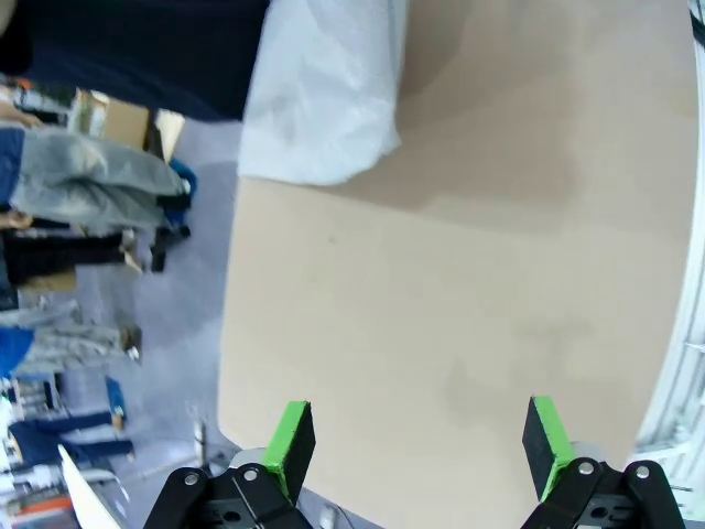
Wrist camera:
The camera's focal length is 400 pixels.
(1) Tell me: the surface at (514, 55) or the surface at (172, 351), which is nearer the camera?
[1] the surface at (514, 55)
[2] the surface at (172, 351)
Solution: 1
(2) In terms of distance from the camera, does the surface at (130, 355) exceed the surface at (263, 60)?
[1] No
[2] Yes
Solution: 2
(3) From where this photo was taken, how far away is the surface at (89, 115)?
[1] 2.16 m
[2] 0.90 m
[3] 1.40 m
Solution: 1
(4) Using depth, how far is the surface at (130, 355) from the surface at (263, 60)?
[1] 4.21 m
[2] 2.54 m
[3] 6.99 m
Solution: 2
(5) How far away from the viewer does the surface at (219, 303) sit?
[1] 1.94 m
[2] 12.73 m
[3] 3.63 m
[4] 6.80 m
Solution: 1
(6) What's the distance to the surface at (366, 440) from the camera position?
[1] 0.48 m
[2] 1.48 m
[3] 0.70 m
[4] 1.02 m
Solution: 1
(7) Measure the surface at (172, 351) to the surface at (366, 440), straight line.
[1] 1.09 m
[2] 0.58 m
[3] 2.07 m
Solution: 3
